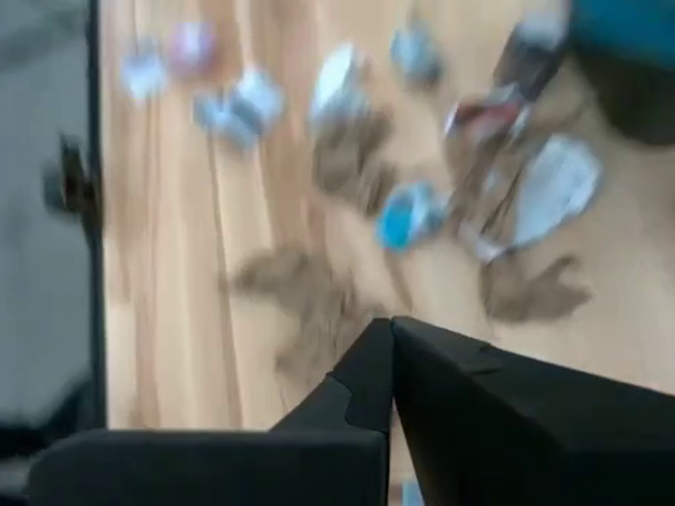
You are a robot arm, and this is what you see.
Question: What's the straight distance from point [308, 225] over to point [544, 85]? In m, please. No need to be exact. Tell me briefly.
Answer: Around 0.23 m, point to point.

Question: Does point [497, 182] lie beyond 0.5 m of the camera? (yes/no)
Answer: No.

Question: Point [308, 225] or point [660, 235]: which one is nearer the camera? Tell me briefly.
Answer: It looks like point [660, 235] is nearer.

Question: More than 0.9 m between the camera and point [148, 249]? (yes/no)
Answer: No.

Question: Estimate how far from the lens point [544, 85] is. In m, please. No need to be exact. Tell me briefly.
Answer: The depth is 0.38 m.

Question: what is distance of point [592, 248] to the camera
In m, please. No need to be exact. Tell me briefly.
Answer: About 0.34 m.

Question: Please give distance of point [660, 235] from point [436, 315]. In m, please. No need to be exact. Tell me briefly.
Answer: About 0.18 m, straight-line.

